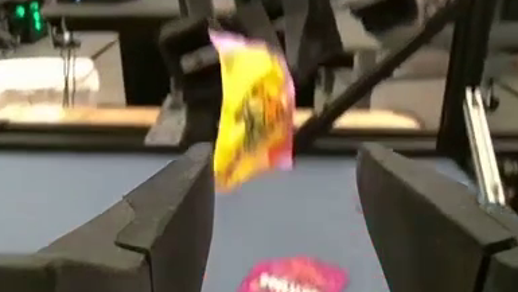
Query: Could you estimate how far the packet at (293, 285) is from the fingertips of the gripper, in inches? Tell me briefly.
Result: 12.6 inches.
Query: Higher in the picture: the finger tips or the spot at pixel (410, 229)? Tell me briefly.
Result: The finger tips are higher in the picture.
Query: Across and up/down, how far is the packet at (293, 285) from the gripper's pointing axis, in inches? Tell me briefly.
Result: The gripper should go 1.3 inches right and 9.4 inches down.
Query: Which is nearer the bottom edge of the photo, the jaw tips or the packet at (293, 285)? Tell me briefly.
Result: The packet at (293, 285) is nearer the bottom of the photo than the jaw tips.
